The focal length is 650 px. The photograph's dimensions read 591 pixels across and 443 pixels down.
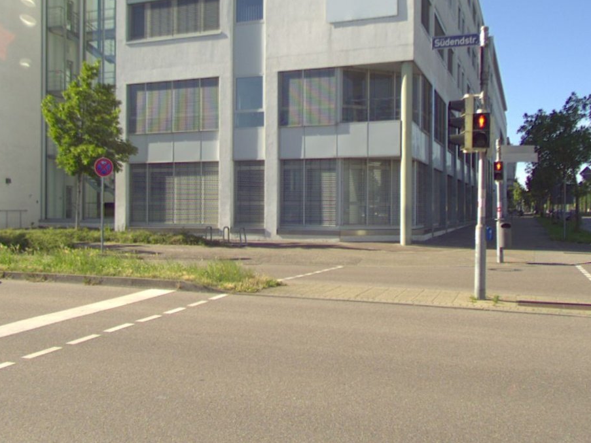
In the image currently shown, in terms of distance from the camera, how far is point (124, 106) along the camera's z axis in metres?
28.7

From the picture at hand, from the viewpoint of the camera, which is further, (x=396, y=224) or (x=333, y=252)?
(x=396, y=224)

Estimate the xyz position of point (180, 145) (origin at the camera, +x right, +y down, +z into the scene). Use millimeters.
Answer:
(-4995, -3207, 27998)

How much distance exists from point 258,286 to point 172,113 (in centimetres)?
1807

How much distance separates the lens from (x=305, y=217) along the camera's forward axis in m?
26.4

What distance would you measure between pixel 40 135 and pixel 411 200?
71.4ft

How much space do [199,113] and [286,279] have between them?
15.1 metres

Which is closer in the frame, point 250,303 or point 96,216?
point 250,303

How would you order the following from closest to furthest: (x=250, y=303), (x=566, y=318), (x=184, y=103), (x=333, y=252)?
(x=566, y=318)
(x=250, y=303)
(x=333, y=252)
(x=184, y=103)

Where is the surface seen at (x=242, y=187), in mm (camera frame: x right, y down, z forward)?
(-2229, -1386, 27165)

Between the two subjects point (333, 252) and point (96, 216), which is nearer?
point (333, 252)

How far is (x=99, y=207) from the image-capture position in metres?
36.4

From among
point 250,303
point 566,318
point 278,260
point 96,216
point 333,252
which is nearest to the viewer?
point 566,318

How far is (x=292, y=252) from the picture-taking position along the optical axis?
21777 mm

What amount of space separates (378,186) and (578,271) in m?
10.6

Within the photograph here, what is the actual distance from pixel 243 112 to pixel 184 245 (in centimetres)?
658

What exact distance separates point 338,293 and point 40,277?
18.6 feet

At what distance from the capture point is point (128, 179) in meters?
29.0

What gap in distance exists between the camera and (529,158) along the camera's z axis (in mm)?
19400

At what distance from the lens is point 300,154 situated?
2624cm

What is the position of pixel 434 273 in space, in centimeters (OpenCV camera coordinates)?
(334, 122, 1604)

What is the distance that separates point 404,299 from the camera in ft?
34.5

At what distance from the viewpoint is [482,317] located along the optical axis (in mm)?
9009
